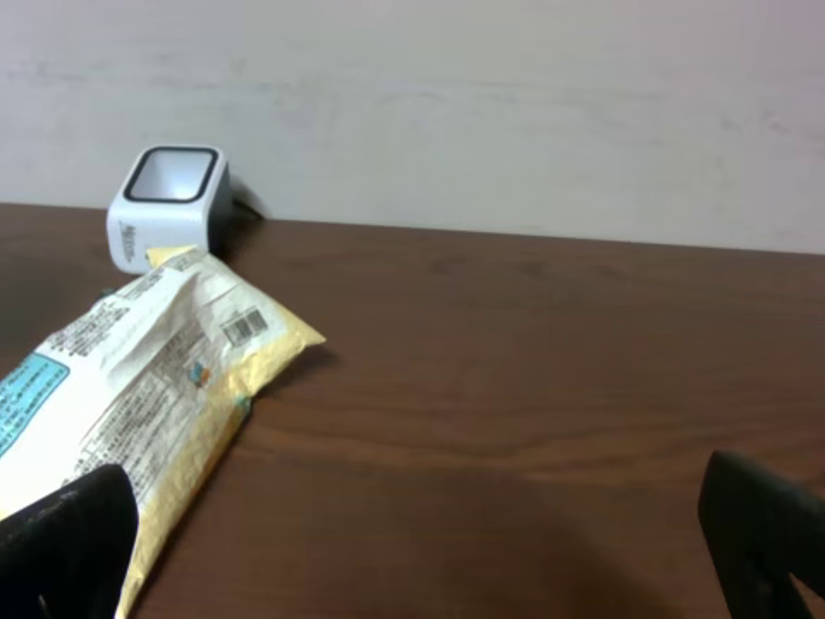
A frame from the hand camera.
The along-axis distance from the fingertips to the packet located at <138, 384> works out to 17 cm.
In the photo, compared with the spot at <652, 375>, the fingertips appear lower.
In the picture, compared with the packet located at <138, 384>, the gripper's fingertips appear lower.
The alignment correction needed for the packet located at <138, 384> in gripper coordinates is 14 cm to the left and 8 cm down.
